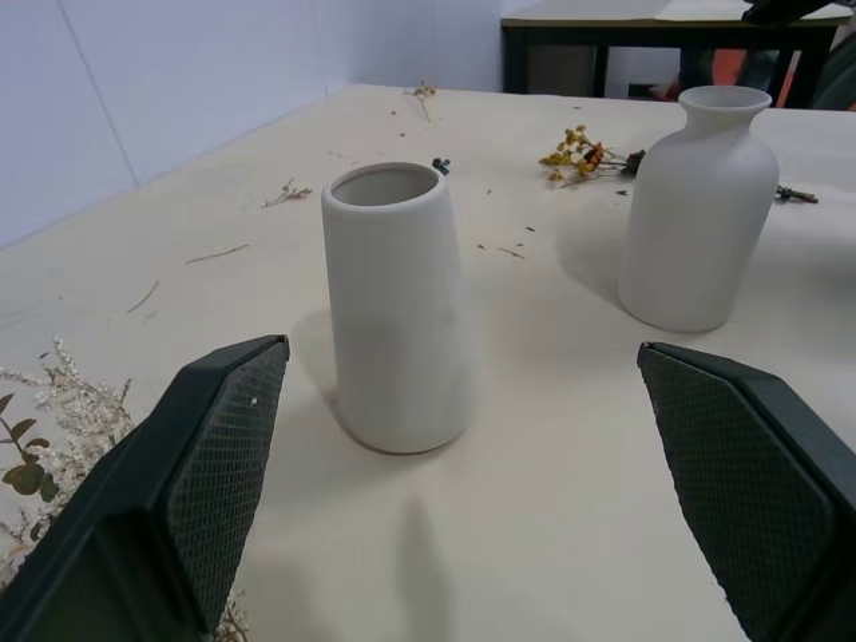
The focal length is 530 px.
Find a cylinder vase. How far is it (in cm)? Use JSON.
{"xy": [396, 304], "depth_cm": 21.8}
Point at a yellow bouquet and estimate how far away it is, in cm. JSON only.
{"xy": [585, 162], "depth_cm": 50.3}
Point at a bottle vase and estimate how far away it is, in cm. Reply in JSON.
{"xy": [696, 206], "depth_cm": 27.7}
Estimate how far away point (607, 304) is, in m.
0.35
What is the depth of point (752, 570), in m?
0.07
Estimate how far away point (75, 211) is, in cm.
56.6
